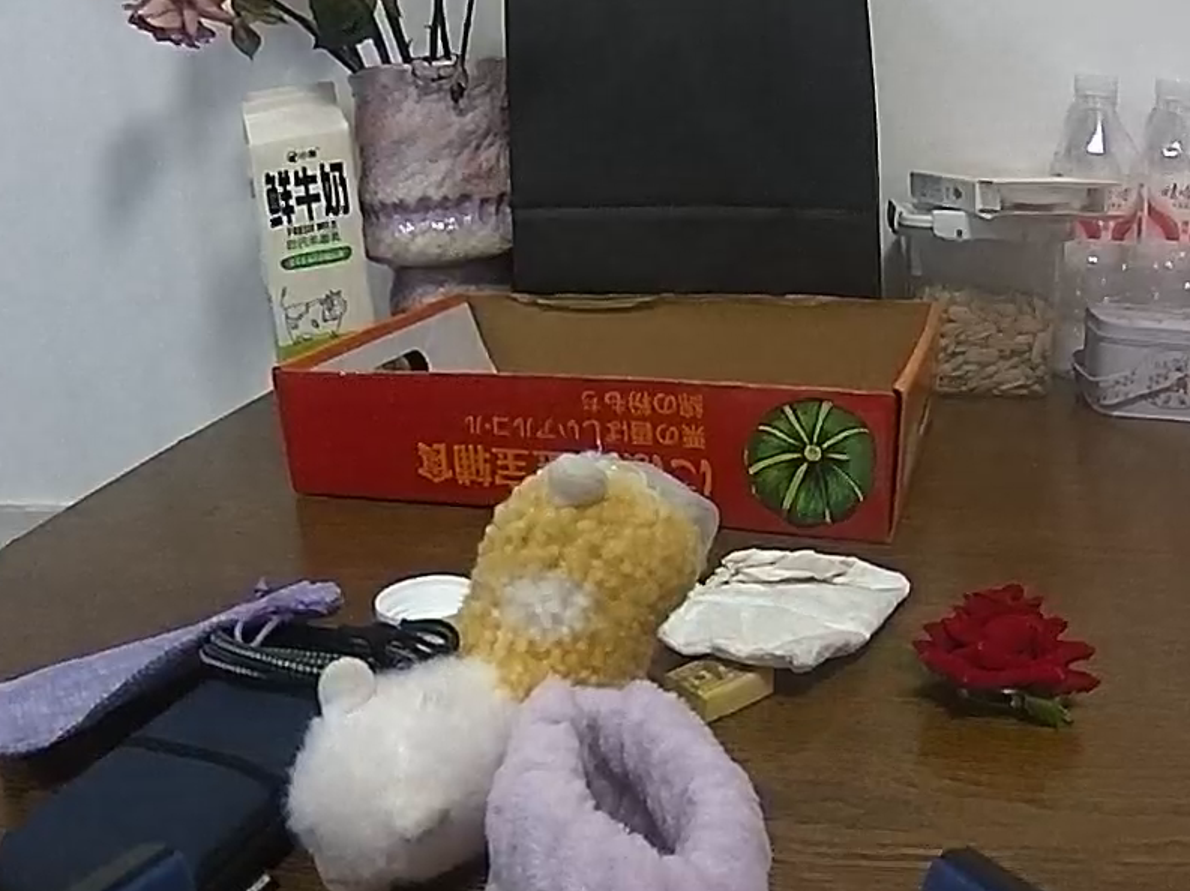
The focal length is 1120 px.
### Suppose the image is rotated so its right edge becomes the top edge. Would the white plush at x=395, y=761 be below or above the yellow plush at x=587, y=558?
Below

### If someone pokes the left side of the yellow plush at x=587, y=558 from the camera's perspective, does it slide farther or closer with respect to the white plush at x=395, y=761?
Farther

